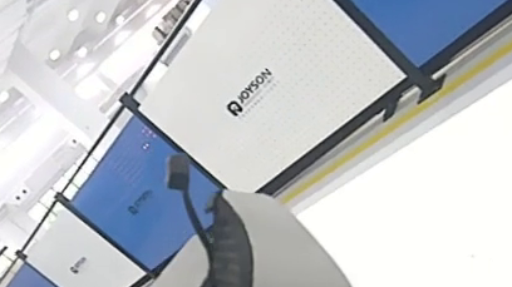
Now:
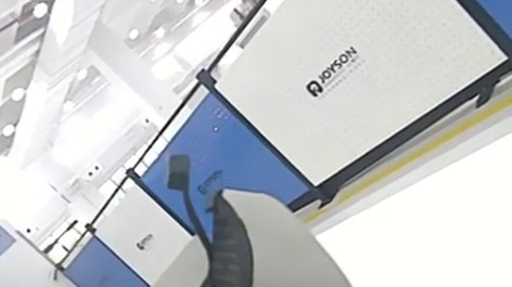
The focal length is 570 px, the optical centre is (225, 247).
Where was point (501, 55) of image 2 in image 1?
[400, 73]
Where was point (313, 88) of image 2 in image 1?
[233, 108]
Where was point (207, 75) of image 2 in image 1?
[130, 98]
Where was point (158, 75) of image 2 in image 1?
[83, 95]
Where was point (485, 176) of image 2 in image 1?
[360, 204]
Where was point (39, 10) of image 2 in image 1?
out of view
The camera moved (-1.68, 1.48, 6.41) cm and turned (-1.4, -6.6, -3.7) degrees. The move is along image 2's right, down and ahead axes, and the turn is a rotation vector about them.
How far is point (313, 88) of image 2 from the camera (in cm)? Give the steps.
Match in image 1: (233, 108)
Lens distortion: small
With the camera's turn undone = (233, 108) rotated by (1.4, 6.6, 3.7) degrees = (309, 95)
Disparity in y = 95 − 88 = 7 px, too small to triangulate
Depth ≈ 282.3 cm
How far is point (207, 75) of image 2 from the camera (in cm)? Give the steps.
Match in image 1: (130, 98)
Lens distortion: small
With the camera's turn undone = (130, 98) rotated by (1.4, 6.6, 3.7) degrees = (206, 81)
Disparity in y = 81 − 75 = 6 px, too small to triangulate
Depth ≈ 307.1 cm
